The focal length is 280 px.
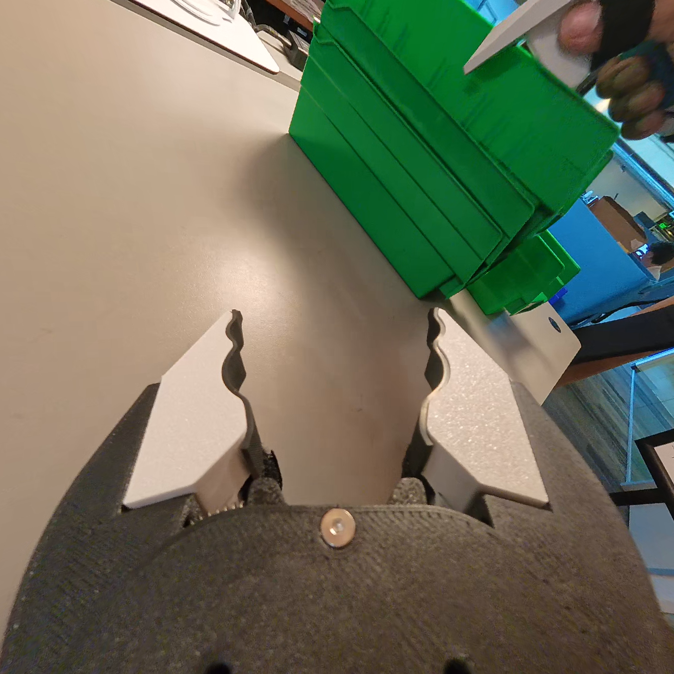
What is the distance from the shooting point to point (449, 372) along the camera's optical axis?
0.296 feet

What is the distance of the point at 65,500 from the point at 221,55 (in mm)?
511

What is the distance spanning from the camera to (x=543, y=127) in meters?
0.195

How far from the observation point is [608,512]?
56mm

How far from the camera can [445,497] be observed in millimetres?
69

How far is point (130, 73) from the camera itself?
0.244 metres

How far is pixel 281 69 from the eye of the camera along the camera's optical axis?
460mm

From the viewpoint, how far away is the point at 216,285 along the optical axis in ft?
0.598

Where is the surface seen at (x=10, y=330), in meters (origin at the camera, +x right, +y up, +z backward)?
(-0.135, 0.003, -0.117)

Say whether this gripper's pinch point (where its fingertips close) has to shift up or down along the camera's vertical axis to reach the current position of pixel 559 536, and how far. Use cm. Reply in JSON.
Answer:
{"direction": "down", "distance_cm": 5.3}

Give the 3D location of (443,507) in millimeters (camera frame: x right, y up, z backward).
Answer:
(27, -42, -71)

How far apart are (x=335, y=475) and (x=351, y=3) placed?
37.7 cm

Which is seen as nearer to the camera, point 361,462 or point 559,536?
point 559,536

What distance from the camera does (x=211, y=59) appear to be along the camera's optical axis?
0.340 m

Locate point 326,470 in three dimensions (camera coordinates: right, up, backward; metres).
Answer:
(-0.006, -0.075, -0.159)

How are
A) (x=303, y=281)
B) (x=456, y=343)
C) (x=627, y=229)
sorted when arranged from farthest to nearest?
(x=627, y=229), (x=303, y=281), (x=456, y=343)

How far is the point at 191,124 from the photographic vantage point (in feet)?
0.835

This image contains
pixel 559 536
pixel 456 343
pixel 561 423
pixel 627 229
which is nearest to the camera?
pixel 559 536

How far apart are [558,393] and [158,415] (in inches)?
133.33

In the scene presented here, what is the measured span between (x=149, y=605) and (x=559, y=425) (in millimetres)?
2979

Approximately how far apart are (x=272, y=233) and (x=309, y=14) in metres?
1.975

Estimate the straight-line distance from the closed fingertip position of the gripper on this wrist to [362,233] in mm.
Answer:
200

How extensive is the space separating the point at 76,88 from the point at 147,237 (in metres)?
0.140

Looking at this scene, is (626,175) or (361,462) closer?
(361,462)

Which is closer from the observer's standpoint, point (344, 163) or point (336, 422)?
point (336, 422)

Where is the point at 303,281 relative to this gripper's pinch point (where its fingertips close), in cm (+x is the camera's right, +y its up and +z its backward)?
(-2.8, 2.9, -7.6)

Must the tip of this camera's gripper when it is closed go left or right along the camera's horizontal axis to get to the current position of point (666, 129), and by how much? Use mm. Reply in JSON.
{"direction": "right", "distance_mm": 241}
